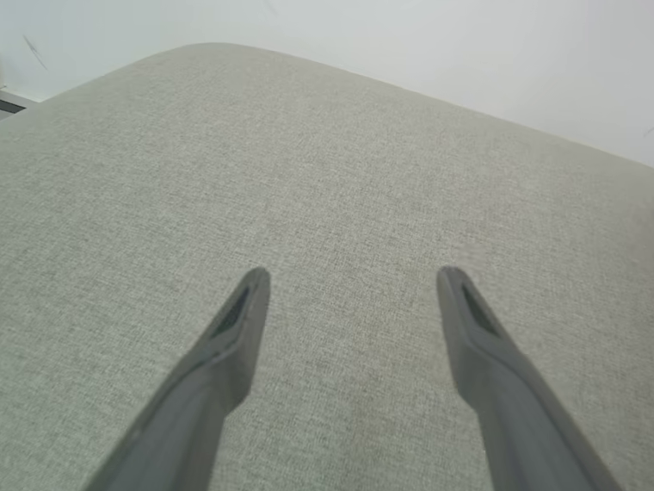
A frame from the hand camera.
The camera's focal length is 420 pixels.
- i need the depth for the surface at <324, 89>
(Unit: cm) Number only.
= 40.8
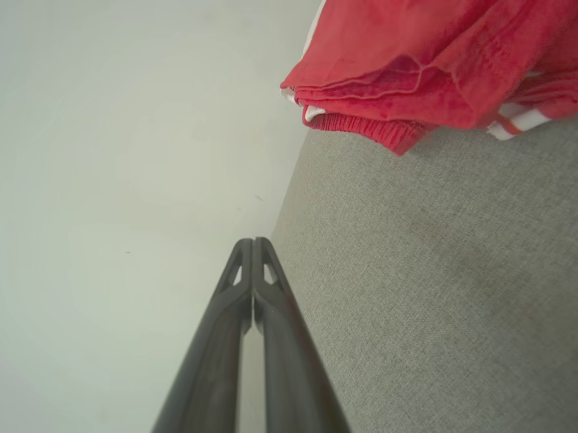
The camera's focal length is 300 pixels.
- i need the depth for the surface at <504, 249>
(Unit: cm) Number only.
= 15.5
